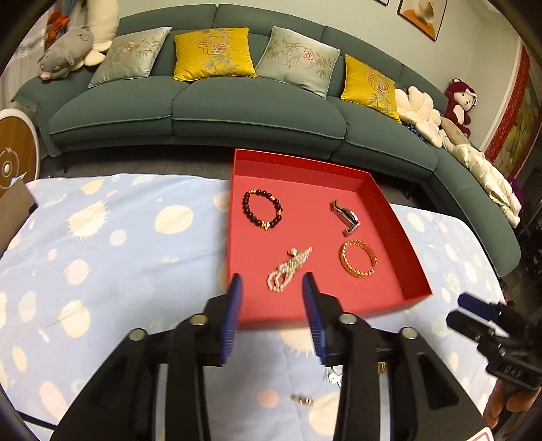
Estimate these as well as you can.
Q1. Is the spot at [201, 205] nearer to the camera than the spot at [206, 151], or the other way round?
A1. spot at [201, 205]

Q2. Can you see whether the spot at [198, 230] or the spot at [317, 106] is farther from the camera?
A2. spot at [317, 106]

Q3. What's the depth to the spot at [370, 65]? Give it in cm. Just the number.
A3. 101.8

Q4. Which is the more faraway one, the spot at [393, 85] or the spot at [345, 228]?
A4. spot at [393, 85]

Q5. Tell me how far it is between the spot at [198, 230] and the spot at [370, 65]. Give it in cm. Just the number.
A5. 158.4

